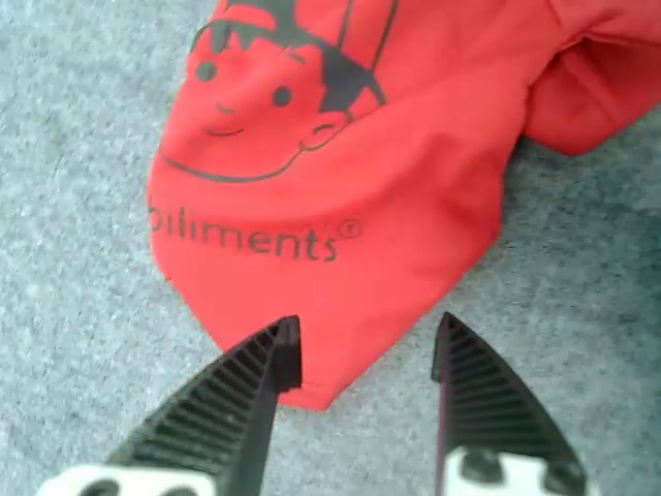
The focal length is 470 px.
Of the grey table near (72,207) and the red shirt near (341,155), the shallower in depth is the red shirt.
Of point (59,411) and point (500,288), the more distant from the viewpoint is point (59,411).
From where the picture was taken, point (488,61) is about 19 centimetres away.
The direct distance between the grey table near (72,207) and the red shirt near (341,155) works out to 17 centimetres.
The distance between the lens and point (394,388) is 24 centimetres.
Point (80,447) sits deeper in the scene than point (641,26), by 10 centimetres.
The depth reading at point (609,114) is 20 centimetres.
